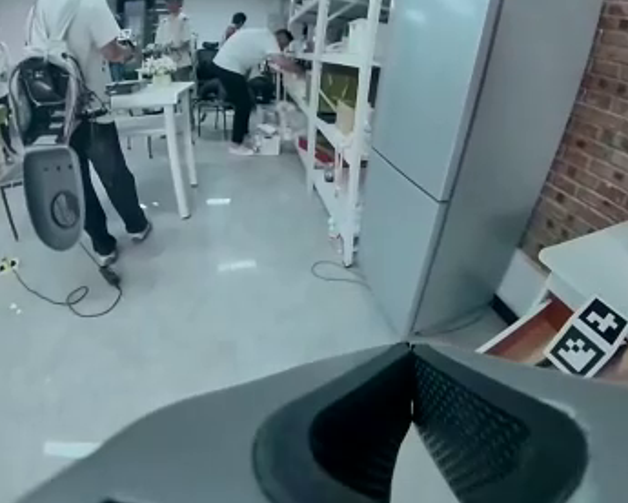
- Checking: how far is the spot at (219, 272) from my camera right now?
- Depth: 1.472 meters.
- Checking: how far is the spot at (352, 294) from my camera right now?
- Depth: 1.344 meters.
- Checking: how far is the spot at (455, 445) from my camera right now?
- Depth: 0.078 meters.
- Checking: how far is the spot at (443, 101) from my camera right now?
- Depth: 0.589 meters.
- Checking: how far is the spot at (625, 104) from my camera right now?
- Depth: 0.429 meters.
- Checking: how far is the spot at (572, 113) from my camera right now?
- Depth: 0.634 meters.
